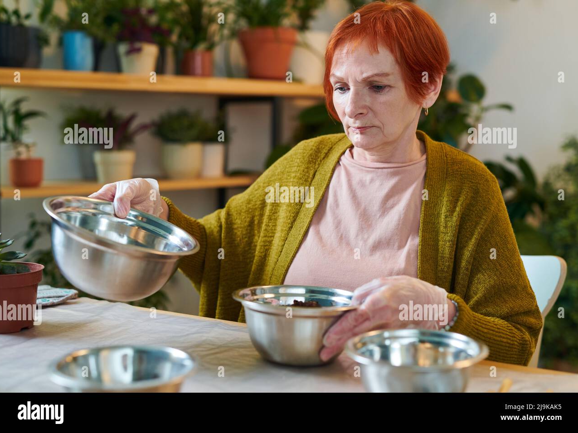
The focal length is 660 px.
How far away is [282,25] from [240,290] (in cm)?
237

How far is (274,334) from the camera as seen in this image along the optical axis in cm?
98

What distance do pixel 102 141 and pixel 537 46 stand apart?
84.0 inches

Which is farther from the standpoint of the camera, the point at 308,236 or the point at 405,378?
the point at 308,236

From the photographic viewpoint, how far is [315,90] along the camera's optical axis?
3.06m

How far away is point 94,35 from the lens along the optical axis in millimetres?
2428

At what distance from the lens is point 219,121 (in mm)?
3057

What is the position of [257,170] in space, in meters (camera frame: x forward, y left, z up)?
(3.21, 0.15, 0.22)

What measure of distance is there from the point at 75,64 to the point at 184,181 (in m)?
0.64

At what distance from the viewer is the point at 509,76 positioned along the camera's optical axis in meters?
3.35

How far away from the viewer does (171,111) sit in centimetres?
295

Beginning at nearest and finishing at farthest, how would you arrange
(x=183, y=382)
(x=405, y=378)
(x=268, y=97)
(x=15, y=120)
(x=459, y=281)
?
(x=405, y=378) < (x=183, y=382) < (x=459, y=281) < (x=15, y=120) < (x=268, y=97)

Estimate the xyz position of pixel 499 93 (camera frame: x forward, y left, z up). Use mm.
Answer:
(3391, -1087, 632)

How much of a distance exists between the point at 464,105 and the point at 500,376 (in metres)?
2.47

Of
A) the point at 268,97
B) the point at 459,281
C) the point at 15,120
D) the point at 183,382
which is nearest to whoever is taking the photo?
the point at 183,382

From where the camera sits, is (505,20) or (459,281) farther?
(505,20)

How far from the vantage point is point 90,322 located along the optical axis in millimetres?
1282

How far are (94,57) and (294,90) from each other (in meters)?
0.94

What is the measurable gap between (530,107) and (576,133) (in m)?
0.27

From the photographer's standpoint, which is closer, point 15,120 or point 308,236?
point 308,236

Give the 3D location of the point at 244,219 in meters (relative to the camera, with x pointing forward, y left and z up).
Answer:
(1.68, 0.11, -0.01)

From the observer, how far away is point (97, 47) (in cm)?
245

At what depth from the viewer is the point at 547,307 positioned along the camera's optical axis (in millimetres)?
1513
